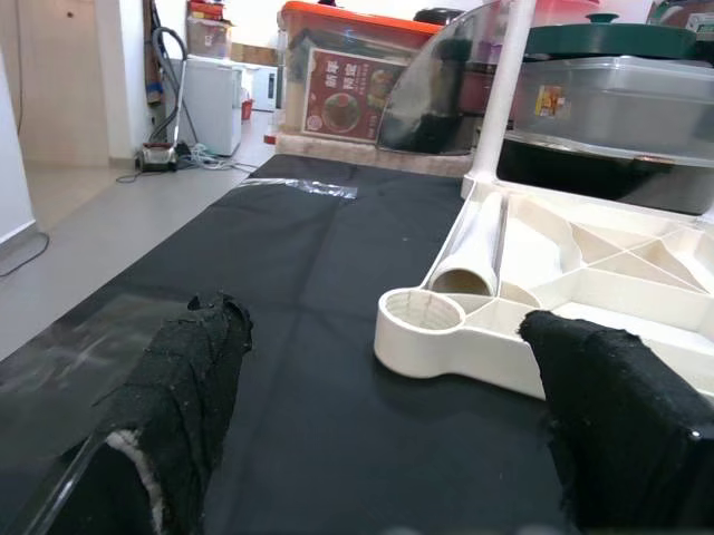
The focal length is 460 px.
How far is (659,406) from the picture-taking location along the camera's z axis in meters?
0.064

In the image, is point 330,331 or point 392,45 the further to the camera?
point 392,45

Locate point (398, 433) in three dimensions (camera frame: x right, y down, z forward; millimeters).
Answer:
(20, 87, 237)

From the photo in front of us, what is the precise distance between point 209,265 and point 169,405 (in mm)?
338

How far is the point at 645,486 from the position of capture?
0.066 metres

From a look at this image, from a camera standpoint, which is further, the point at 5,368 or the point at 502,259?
the point at 502,259

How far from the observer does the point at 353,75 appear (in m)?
1.033

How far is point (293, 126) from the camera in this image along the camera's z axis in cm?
108.4

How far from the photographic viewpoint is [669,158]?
0.760 metres

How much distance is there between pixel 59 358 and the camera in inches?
10.12

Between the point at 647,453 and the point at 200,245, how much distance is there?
407mm

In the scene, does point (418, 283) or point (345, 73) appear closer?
point (418, 283)

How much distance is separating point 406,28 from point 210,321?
3.526ft

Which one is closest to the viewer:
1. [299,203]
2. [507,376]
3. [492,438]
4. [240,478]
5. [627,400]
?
[627,400]

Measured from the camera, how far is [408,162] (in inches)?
43.08

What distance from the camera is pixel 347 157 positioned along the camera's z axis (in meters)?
1.072

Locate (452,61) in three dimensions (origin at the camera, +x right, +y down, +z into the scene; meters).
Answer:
(0.216, -0.487, 1.070)

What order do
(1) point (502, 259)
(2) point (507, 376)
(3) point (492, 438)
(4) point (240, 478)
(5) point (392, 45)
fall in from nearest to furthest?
1. (4) point (240, 478)
2. (3) point (492, 438)
3. (2) point (507, 376)
4. (1) point (502, 259)
5. (5) point (392, 45)

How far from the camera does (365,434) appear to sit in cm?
23.3

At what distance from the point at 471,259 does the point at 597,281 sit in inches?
4.75

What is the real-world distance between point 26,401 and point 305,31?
977 mm

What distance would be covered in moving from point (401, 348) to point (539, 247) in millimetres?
278

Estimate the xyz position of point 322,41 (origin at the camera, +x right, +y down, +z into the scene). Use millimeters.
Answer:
(-86, -504, 1008)
